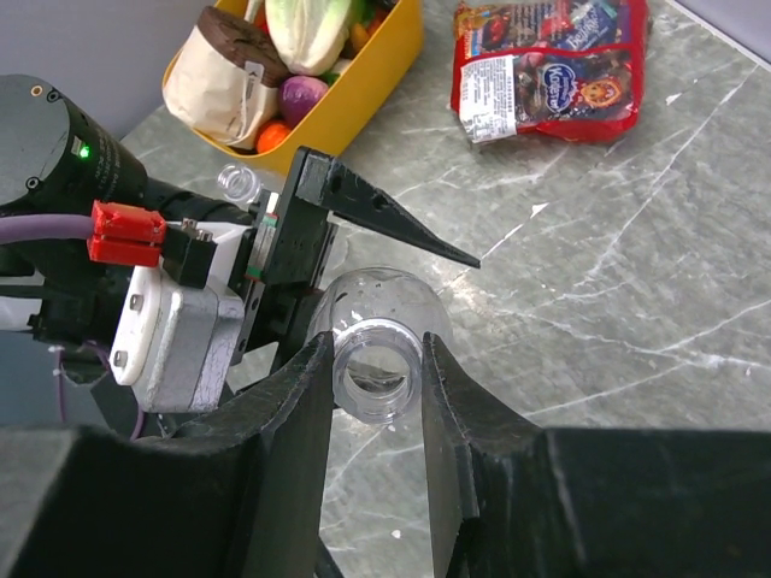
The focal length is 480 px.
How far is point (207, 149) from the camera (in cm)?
67.0
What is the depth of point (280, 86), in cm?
53.5
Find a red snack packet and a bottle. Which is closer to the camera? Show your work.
Red snack packet: at (549, 66), depth ≈ 51.6 cm
Bottle: at (378, 312), depth ≈ 17.1 cm
Depths: 17.1 < 51.6
Answer: bottle
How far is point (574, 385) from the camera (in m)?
0.48
